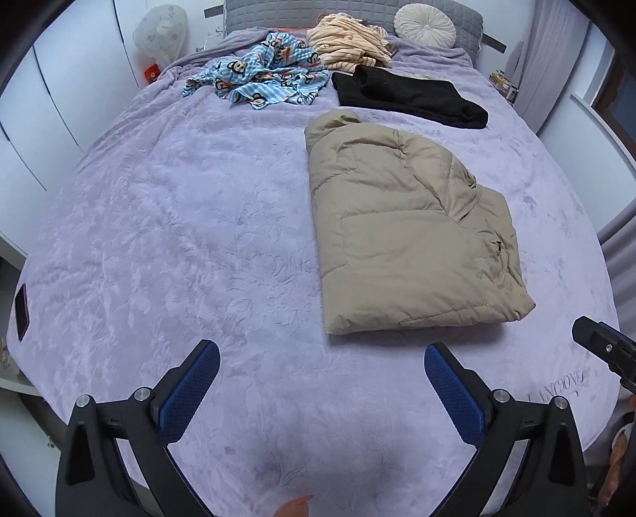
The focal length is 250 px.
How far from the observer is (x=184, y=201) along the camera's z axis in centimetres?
40.5

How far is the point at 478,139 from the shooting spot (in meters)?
0.533

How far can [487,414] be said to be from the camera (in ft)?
0.185

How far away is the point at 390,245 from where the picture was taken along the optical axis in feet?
0.852

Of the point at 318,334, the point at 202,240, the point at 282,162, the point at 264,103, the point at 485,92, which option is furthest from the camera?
the point at 485,92

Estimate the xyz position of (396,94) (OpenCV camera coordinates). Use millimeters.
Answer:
(219, -506, 547)

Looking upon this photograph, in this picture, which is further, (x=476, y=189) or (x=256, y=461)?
(x=476, y=189)

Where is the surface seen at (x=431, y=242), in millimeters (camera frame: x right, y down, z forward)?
(124, -32, 254)

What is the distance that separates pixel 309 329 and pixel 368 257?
124 mm

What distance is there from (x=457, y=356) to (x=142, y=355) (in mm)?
447

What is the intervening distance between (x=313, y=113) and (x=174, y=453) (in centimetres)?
71.3

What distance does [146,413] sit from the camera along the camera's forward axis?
0.184 ft

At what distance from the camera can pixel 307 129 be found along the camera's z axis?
15.36 inches

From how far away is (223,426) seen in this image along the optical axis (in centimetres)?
24.0

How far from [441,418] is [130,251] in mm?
565

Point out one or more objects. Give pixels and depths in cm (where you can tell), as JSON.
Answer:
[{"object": "tan puffer jacket", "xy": [409, 230], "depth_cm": 26.3}, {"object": "cream striped garment", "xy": [350, 43]}, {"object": "round white cushion", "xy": [425, 22]}, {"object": "lavender bed cover", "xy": [179, 222], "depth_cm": 38.3}, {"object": "crumpled blue monkey-print garment", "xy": [262, 75], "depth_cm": 57.1}, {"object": "folded black garment", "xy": [405, 95], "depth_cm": 56.1}]

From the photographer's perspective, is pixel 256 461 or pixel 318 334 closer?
pixel 256 461

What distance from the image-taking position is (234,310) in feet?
1.061
